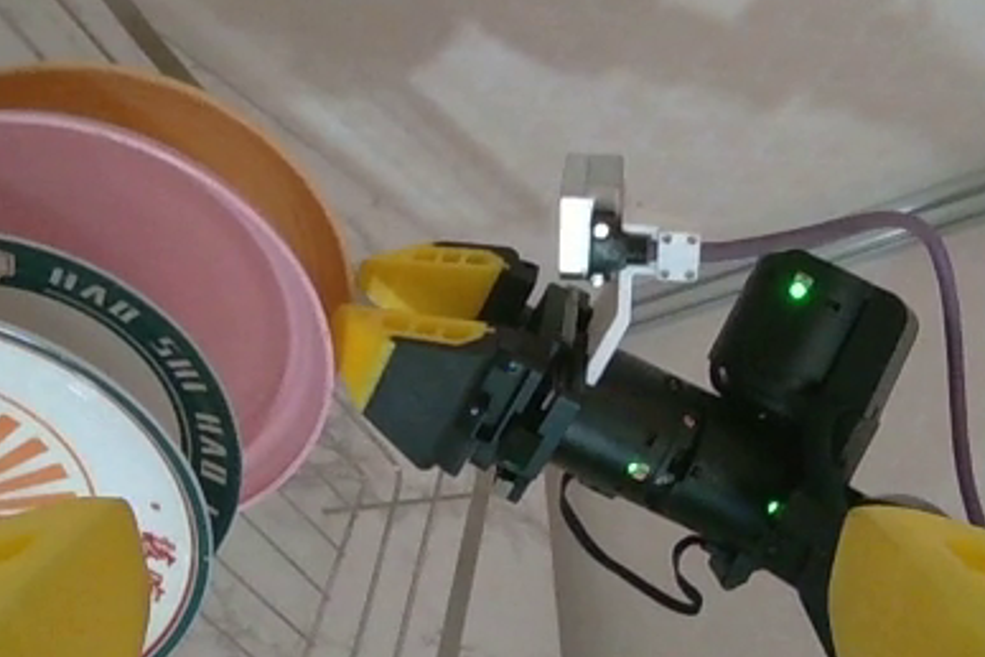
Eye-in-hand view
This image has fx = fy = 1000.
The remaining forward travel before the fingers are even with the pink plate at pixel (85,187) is 23 cm.
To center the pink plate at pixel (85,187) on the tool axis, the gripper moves 14 cm to the left and 8 cm down.
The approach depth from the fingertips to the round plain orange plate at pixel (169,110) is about 26 cm.
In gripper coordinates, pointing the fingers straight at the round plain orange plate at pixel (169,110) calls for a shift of 12 cm to the left and 6 cm down.
